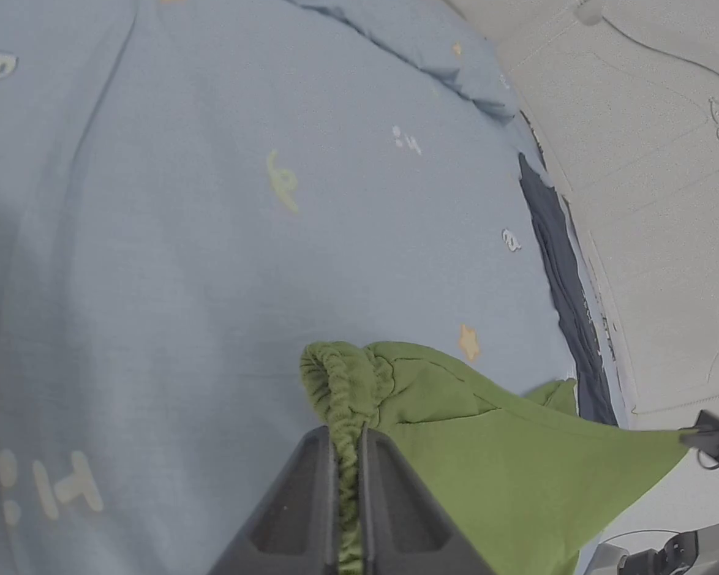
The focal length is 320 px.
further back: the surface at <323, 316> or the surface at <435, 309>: The surface at <435, 309>.
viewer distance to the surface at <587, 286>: 73.8 centimetres.
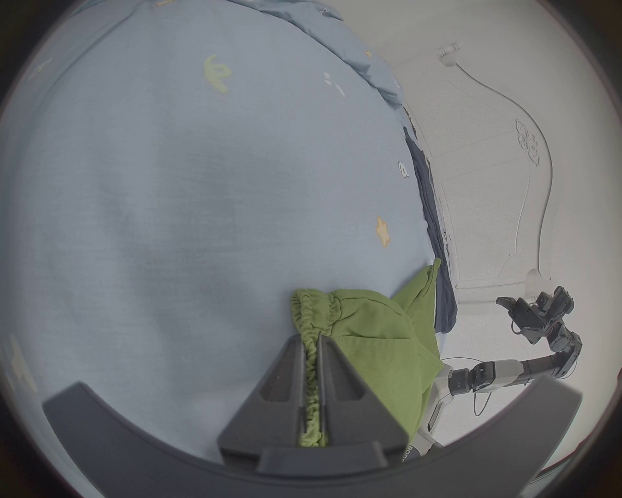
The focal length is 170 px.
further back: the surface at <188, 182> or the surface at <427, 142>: The surface at <427, 142>.
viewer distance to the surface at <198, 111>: 7.3 centimetres.
